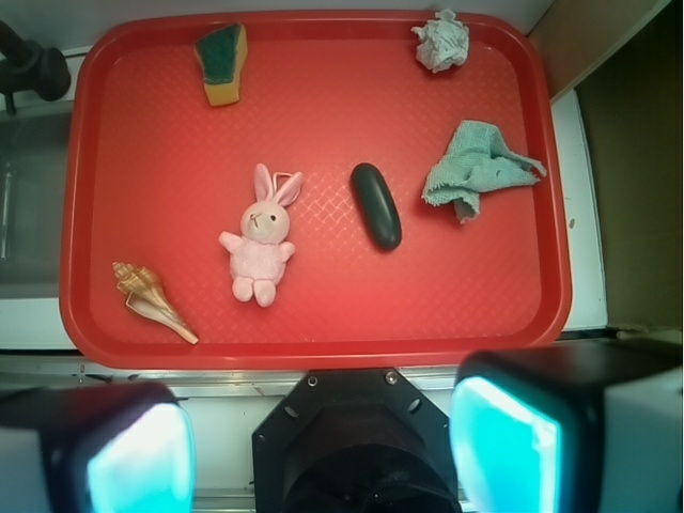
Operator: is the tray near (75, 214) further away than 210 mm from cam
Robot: yes
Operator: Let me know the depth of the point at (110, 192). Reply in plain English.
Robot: Relative to the camera, the point at (110, 192) sits at a depth of 309 mm.
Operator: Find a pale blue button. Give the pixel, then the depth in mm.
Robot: I don't see a pale blue button.
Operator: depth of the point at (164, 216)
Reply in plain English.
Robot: The camera is separated from the point at (164, 216) by 307 mm.
